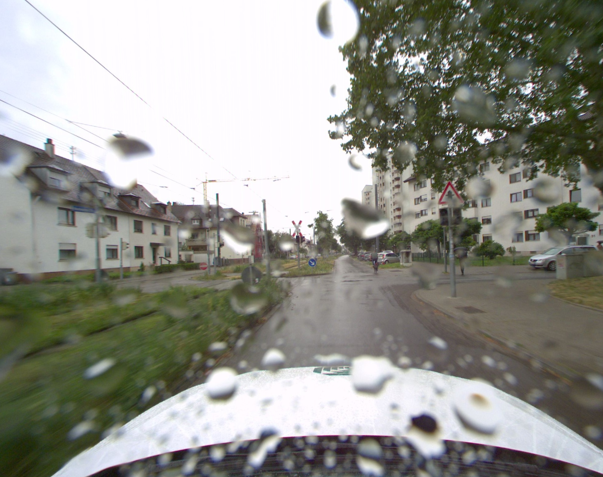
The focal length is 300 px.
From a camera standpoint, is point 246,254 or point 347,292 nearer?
point 347,292

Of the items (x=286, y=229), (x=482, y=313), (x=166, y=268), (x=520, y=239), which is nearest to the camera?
(x=482, y=313)

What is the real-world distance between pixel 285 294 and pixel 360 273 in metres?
11.9

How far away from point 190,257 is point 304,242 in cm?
3119

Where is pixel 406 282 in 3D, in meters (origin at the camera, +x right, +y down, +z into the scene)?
(5.20, 2.13, 14.12)

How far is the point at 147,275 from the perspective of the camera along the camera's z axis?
30.7m

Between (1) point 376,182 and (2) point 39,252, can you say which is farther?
(2) point 39,252

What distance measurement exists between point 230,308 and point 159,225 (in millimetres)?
36913

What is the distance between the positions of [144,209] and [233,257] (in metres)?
20.9

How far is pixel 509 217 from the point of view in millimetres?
40384

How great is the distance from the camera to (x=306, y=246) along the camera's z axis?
22728 mm

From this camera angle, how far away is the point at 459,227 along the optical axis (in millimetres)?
28550

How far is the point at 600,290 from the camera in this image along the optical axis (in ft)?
24.2

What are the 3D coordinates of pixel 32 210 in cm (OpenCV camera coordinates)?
(-1876, -187, 2361)

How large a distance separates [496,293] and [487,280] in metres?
6.05

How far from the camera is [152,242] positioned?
37428 mm

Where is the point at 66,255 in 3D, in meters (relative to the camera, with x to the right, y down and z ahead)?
(-18.65, 1.40, 26.40)

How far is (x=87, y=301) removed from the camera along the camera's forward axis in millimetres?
11684

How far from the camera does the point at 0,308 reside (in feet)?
31.8

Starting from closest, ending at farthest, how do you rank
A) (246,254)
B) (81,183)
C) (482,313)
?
(482,313), (81,183), (246,254)

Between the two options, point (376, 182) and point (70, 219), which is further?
point (70, 219)

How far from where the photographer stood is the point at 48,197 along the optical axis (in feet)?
81.1

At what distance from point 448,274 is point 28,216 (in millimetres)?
29652
